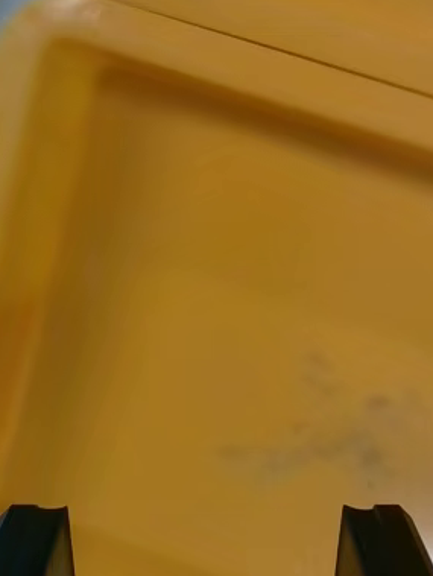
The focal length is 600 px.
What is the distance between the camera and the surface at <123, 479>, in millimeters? about 304 mm
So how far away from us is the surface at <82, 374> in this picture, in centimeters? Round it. about 29 cm
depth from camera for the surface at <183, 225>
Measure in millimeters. about 265 mm
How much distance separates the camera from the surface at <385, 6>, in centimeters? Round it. about 23 cm
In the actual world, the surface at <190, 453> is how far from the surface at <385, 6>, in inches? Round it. about 9 in
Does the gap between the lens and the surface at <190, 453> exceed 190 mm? yes
